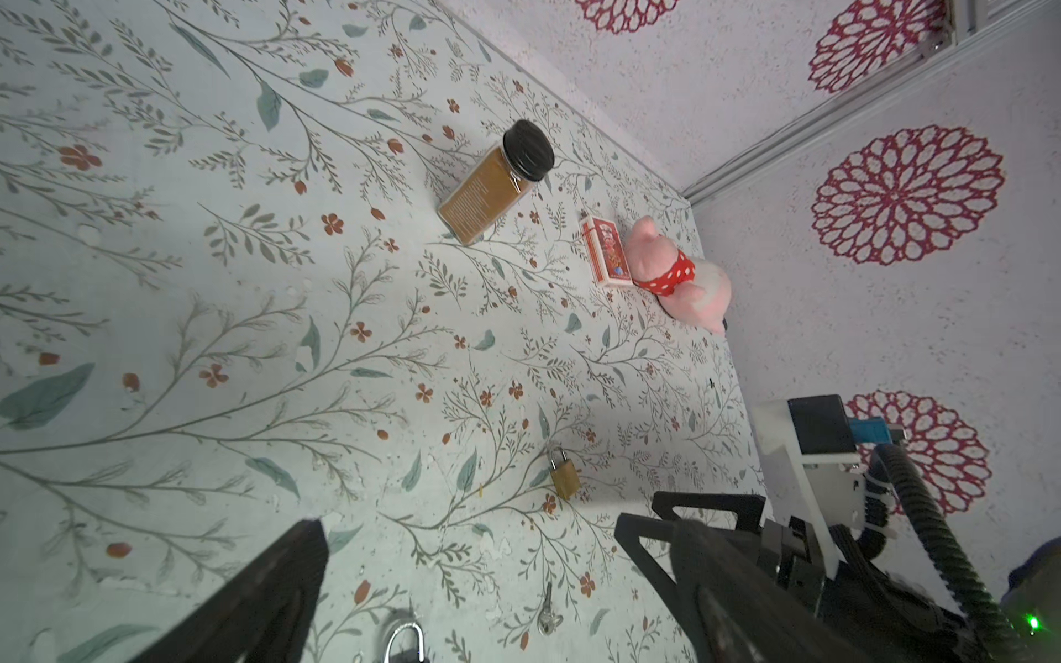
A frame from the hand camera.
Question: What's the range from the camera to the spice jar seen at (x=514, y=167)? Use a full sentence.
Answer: The camera sees the spice jar seen at (x=514, y=167) at a depth of 27.9 centimetres.

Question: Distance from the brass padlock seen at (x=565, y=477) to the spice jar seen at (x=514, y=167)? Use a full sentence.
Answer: Going straight from the spice jar seen at (x=514, y=167) to the brass padlock seen at (x=565, y=477) covers 24.9 centimetres.

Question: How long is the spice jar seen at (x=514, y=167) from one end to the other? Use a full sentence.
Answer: At its longest, the spice jar seen at (x=514, y=167) measures roughly 10.9 centimetres.

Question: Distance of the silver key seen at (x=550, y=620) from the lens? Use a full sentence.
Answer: From where the picture was taken, the silver key seen at (x=550, y=620) is about 29.2 centimetres away.

